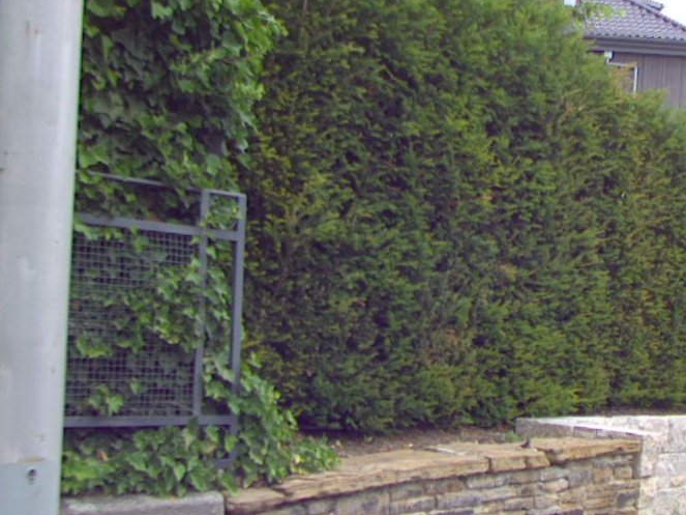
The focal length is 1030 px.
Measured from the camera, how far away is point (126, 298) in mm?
3480

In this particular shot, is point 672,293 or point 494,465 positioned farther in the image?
point 672,293

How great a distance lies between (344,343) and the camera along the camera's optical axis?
16.6ft

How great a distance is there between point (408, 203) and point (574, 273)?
203 centimetres

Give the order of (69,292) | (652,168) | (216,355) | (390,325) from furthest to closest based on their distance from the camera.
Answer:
1. (652,168)
2. (390,325)
3. (216,355)
4. (69,292)

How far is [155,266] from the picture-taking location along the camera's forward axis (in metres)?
3.64

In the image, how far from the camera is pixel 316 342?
474 centimetres

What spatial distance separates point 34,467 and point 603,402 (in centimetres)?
435

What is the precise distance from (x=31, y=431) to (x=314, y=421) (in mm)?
1801

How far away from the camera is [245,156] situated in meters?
3.98

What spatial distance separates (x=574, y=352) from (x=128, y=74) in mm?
3688

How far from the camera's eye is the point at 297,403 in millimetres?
4697

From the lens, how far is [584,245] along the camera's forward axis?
6604 mm

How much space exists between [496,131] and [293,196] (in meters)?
1.76

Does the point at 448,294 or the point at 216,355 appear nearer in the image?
the point at 216,355

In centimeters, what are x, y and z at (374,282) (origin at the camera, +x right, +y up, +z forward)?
(15, -12, 494)

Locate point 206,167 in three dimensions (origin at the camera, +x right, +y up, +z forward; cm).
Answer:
(-49, 31, 379)

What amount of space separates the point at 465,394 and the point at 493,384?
30 centimetres

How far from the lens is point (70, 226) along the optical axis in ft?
9.56

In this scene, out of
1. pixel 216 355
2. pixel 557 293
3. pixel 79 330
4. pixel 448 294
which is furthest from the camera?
pixel 557 293

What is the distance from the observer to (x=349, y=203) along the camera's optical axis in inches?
197

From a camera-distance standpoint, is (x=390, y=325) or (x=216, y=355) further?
(x=390, y=325)

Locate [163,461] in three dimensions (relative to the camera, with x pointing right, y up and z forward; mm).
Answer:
(-603, -668, 3476)
